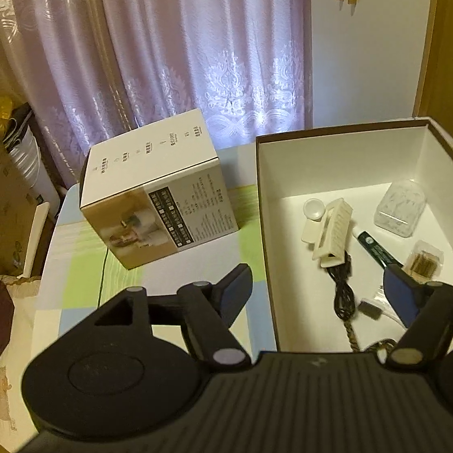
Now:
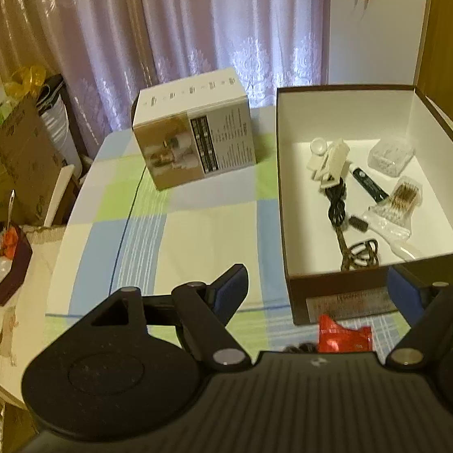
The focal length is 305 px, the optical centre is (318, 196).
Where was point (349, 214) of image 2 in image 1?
[358, 300]
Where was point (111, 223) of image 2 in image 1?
[80, 312]
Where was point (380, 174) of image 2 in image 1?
[390, 235]
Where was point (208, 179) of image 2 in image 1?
[183, 253]
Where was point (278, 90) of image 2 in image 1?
[258, 140]
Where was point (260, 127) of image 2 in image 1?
[240, 174]
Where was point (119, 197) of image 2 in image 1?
[85, 276]
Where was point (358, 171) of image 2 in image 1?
[364, 236]
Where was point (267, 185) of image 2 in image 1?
[255, 261]
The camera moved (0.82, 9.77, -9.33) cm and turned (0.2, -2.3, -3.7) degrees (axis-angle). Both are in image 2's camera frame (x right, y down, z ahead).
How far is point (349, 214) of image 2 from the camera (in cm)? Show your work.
Match in image 1: (358, 300)
Lens distortion: too large to triangulate
Depth: about 43.9 cm
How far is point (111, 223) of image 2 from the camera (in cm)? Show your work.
Match in image 1: (80, 312)
Lens distortion: too large to triangulate
Depth: about 41.1 cm
